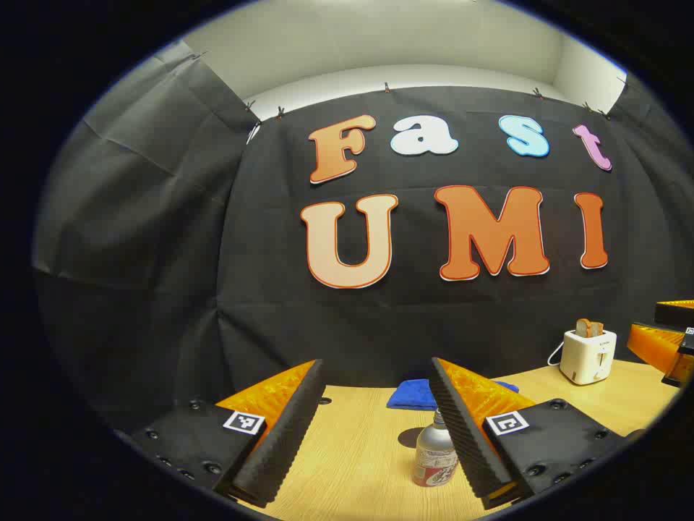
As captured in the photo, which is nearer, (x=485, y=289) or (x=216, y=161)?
(x=485, y=289)

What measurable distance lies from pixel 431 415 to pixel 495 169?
2.760 feet

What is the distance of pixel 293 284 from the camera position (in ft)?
2.296

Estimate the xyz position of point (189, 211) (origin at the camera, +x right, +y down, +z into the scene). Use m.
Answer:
(-0.553, -0.191, 0.655)

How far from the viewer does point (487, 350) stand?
54.8 centimetres

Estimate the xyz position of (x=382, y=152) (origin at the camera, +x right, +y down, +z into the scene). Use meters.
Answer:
(0.109, -0.418, 0.702)

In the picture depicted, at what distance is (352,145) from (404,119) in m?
0.236

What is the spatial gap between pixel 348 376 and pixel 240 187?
0.860 m

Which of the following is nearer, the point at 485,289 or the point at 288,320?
the point at 485,289

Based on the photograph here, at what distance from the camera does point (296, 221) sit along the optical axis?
2.404 feet

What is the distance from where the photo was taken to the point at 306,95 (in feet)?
2.999

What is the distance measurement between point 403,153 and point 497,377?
89.6cm

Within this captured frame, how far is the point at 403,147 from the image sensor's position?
27.03 inches

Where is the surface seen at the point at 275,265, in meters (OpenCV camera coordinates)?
(-0.232, 0.016, 0.719)

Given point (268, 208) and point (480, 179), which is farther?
point (268, 208)

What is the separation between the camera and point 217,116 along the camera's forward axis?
73.3cm

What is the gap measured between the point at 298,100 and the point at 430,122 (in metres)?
0.721

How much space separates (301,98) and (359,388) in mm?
1470

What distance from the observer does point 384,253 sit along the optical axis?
2.077 ft

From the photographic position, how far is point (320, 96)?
899mm

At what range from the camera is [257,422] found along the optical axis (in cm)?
6.4
